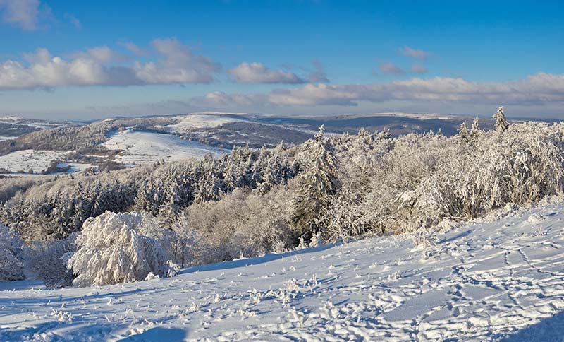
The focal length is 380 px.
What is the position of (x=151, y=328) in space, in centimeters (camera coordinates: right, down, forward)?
(-225, 270, 652)

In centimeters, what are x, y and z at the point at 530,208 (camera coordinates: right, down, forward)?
(874, 133, 1332)

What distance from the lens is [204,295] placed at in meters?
8.66

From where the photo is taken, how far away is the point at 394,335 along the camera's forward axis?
5.48 meters

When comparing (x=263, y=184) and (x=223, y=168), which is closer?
(x=263, y=184)

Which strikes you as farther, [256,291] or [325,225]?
[325,225]

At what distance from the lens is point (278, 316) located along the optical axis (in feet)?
21.6

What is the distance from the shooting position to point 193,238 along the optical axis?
29625mm

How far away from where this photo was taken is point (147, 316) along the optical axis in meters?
7.16

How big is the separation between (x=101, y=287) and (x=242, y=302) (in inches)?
226

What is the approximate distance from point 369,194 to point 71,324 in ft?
58.3

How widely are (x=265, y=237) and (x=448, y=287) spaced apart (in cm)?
2502

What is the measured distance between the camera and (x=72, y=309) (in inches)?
306

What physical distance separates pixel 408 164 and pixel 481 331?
59.0 ft

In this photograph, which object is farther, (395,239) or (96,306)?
(395,239)

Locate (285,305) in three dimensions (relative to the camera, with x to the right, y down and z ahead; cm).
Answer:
(6, 252, 712)

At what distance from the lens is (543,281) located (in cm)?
638

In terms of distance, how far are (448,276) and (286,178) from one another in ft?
171

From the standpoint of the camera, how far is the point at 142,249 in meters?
16.3

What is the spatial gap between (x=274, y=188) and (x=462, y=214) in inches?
1332

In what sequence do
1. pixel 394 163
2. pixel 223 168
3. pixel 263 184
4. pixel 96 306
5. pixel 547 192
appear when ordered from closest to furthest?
pixel 96 306 < pixel 547 192 < pixel 394 163 < pixel 263 184 < pixel 223 168

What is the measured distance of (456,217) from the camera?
1527 centimetres

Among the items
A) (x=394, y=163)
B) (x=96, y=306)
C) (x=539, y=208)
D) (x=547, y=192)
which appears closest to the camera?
(x=96, y=306)
